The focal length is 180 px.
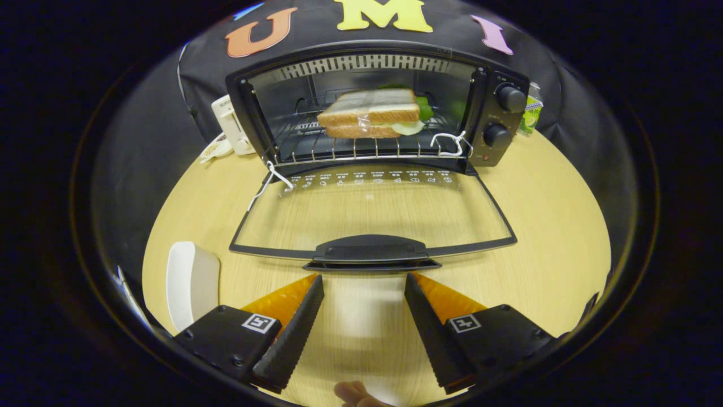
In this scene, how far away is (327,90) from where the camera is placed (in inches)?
11.53

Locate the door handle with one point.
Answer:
(370,251)

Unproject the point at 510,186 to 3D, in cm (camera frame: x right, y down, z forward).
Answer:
(20.8, -3.3, 20.0)

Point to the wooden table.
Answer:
[553,226]

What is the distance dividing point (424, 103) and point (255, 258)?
0.302 meters

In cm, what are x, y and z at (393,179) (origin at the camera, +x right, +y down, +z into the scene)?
(3.3, -3.8, 21.7)

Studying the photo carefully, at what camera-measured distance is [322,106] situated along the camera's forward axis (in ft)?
1.033

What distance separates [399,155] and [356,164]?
0.156ft

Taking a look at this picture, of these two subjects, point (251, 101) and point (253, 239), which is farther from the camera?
point (253, 239)

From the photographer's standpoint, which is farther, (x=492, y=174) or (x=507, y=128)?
(x=492, y=174)

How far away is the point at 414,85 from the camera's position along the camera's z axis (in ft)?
0.924

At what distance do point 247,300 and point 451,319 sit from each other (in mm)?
181

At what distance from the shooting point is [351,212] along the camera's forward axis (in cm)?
19.0

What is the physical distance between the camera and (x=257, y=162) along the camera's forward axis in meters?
0.268

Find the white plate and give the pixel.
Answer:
(192, 282)

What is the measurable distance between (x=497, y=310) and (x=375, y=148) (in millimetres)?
195

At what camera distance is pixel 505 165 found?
23.0 cm

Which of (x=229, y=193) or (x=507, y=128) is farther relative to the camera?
(x=229, y=193)

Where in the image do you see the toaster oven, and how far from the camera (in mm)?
[367,107], 150 mm

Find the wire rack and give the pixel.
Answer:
[361,148]

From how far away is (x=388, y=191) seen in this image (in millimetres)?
206

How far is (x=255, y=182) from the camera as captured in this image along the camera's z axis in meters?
0.236
